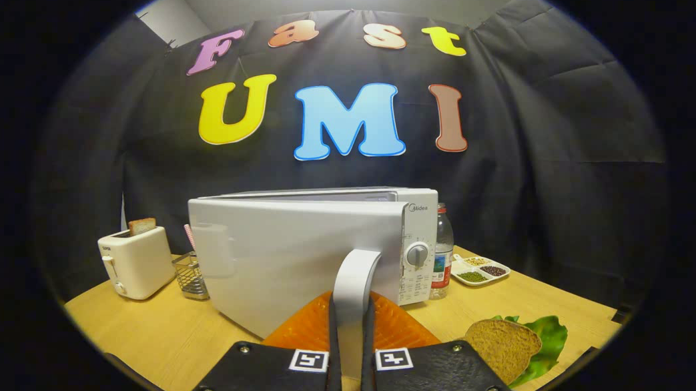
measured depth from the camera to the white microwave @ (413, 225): 32.1 cm.
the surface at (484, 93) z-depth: 69.2 cm.
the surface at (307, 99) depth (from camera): 65.6 cm.
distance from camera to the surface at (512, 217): 65.9 cm.
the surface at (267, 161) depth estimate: 64.8 cm.
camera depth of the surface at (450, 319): 28.5 cm.
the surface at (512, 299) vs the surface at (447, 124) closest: The surface at (512, 299).
